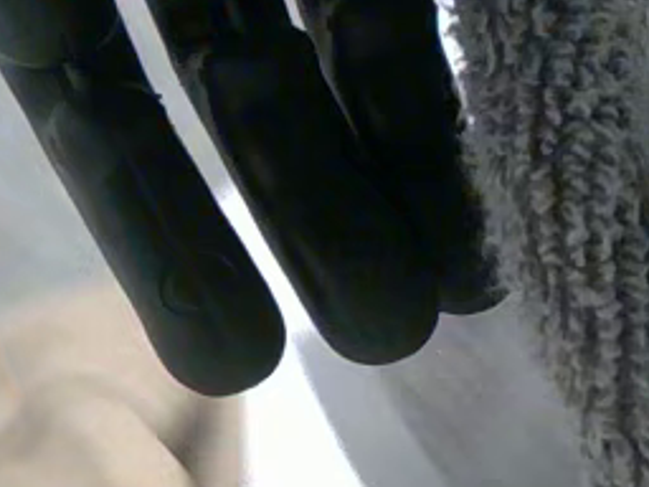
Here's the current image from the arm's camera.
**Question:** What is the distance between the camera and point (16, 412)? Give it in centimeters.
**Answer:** ~39.3 cm

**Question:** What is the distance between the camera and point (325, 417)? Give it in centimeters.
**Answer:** ~33.3 cm

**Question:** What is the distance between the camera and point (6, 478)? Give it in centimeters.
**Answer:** ~36.7 cm

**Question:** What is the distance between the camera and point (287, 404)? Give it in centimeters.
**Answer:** ~35.5 cm

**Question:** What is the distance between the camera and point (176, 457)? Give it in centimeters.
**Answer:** ~31.1 cm

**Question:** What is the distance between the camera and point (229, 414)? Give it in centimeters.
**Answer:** ~37.6 cm

